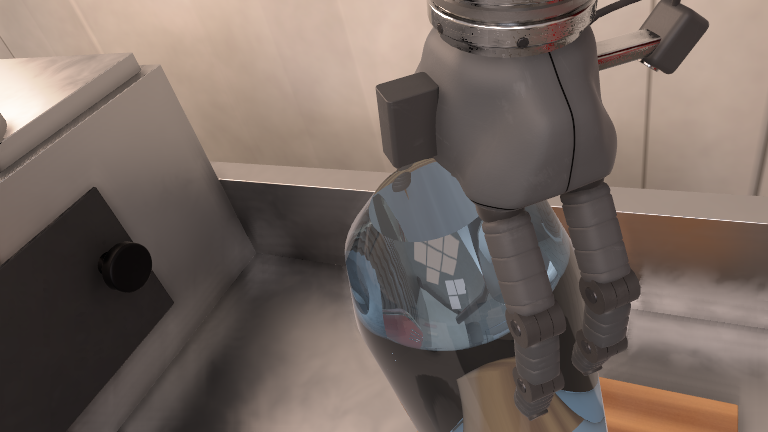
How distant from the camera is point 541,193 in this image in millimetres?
211

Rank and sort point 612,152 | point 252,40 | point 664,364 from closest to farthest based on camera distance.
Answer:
point 612,152 < point 664,364 < point 252,40

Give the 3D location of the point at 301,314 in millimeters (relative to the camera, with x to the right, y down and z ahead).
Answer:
(-138, 164, 969)

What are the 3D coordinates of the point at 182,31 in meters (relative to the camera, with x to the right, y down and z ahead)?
(-0.500, -0.458, 1.442)

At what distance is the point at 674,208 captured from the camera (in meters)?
0.705

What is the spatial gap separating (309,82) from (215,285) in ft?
1.901

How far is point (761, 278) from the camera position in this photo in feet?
2.310

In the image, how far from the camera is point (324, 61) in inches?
52.22

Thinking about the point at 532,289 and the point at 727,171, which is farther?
the point at 727,171

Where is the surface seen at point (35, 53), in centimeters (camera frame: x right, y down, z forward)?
(-104.5, -48.7, 174.1)

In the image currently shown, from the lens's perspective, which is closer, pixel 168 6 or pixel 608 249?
pixel 608 249

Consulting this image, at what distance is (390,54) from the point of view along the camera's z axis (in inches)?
48.94

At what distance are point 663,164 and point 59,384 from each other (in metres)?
1.110

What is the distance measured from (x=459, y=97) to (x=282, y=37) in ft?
3.965

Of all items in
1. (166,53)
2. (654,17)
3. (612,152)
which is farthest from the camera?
(166,53)

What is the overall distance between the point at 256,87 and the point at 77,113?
0.709 m

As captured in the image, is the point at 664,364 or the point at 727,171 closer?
the point at 664,364

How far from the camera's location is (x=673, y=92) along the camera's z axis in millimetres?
1055

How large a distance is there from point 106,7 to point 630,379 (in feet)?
4.841

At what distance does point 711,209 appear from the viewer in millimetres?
690

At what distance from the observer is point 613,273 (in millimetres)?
235

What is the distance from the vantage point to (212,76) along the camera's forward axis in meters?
1.504

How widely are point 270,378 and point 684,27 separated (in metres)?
0.779
